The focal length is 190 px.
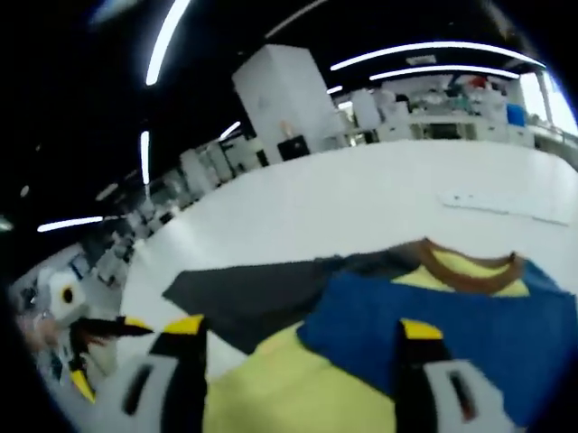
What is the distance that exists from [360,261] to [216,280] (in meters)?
0.235

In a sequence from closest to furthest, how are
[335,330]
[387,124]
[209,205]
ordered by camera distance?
[335,330] → [209,205] → [387,124]

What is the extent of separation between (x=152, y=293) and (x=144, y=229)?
16.351ft

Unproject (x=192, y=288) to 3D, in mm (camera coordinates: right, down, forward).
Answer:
(-195, 104, 303)

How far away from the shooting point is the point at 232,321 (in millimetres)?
205

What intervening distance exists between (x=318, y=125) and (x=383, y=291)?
2.750 metres

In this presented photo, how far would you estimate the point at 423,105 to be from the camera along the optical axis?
11.264 feet

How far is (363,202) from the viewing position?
34.7cm

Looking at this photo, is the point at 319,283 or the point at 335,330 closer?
the point at 335,330

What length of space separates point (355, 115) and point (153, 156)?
201.42 inches

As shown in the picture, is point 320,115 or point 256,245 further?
point 320,115

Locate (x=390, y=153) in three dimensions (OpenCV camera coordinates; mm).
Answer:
(338, -286, 588)

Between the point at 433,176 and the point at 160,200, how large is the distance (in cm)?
587.6

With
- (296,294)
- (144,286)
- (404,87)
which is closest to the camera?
(296,294)

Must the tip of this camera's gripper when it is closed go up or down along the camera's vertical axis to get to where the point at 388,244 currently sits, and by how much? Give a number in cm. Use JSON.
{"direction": "up", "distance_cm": 4.0}

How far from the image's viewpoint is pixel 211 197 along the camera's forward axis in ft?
4.031

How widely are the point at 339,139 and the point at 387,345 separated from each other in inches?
104.31

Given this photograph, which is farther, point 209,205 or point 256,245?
point 209,205

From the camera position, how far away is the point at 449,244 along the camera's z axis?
0.177 m

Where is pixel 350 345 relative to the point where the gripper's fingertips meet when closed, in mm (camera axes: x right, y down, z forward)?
(31, 35, 0)

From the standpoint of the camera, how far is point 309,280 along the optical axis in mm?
225

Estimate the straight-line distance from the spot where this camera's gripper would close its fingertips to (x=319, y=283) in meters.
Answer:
0.086

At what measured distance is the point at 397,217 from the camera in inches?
10.42

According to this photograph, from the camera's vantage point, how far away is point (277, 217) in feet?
1.417

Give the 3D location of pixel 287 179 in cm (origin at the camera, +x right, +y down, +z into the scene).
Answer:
(-4.0, -21.3, 73.7)

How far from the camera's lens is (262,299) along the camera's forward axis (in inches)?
8.81

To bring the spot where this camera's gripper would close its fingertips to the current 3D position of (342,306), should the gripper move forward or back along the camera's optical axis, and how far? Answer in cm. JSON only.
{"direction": "forward", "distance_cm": 3.7}
